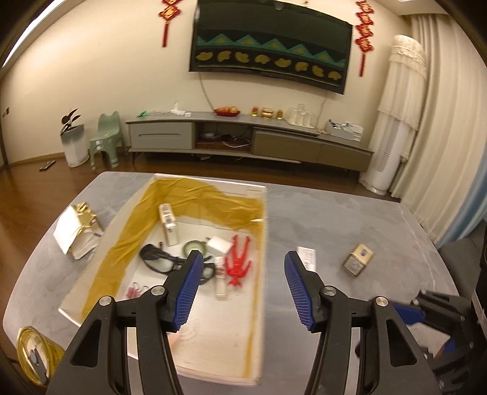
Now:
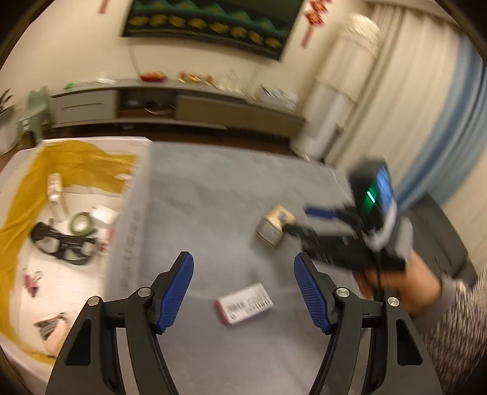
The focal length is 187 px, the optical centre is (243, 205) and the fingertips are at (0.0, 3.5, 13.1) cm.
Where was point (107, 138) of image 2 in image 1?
[225, 181]
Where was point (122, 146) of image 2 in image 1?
[243, 190]
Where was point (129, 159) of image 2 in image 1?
[248, 202]
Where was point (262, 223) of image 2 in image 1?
[348, 258]
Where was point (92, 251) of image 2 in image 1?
[211, 274]
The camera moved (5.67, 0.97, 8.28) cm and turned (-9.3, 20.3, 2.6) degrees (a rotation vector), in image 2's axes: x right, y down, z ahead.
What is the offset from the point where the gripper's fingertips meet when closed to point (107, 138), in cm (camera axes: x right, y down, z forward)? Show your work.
In image 1: (225, 181)
Lens distortion: too large to triangulate
Estimated depth ≈ 21.2 cm
Right of the camera ≈ -20.2 cm
Down from the camera ≈ -10.1 cm
From the fingertips = (right, down, depth) − fingertips = (-20.2, -10.1, 21.2) − (0.0, 3.5, 13.1) = (-20.2, -13.6, 8.1) cm
Would closing now pinch that exact spot? no
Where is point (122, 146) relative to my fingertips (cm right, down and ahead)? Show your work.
In image 1: (243, 190)
Lens distortion: too large to triangulate
Estimated depth ≈ 22.8 cm
Right of the camera ≈ -18.1 cm
Down from the camera ≈ -9.0 cm
From the fingertips = (right, down, depth) − fingertips = (-18.1, -9.0, 22.8) − (0.0, 3.5, 13.1) = (-18.1, -12.5, 9.7) cm
Would closing now pinch that exact spot? no
